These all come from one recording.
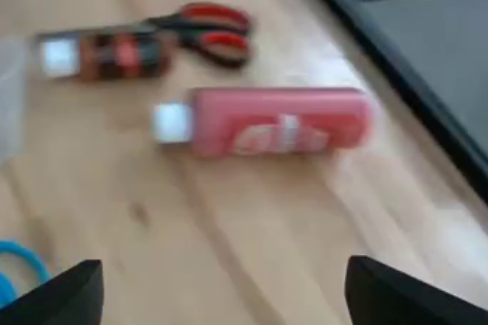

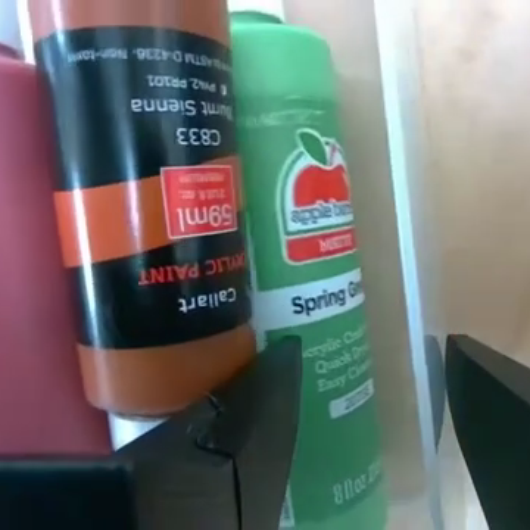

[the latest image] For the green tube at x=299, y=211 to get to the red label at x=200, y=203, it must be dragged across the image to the left.
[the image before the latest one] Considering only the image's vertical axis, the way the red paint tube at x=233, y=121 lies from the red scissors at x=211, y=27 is down.
